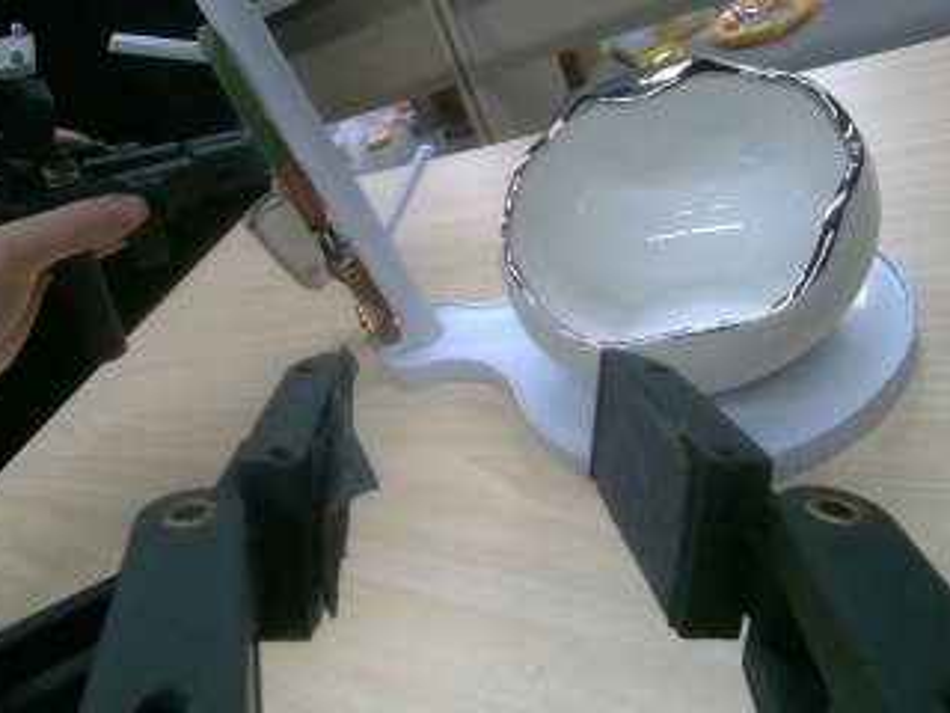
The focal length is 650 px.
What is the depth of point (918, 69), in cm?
37.9
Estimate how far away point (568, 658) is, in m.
0.223
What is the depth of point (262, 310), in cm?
53.6
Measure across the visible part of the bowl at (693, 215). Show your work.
Physical size: about 12.9 cm
Edges: (503, 225), (877, 225)
Apparent size = 877 - 503 = 374 px
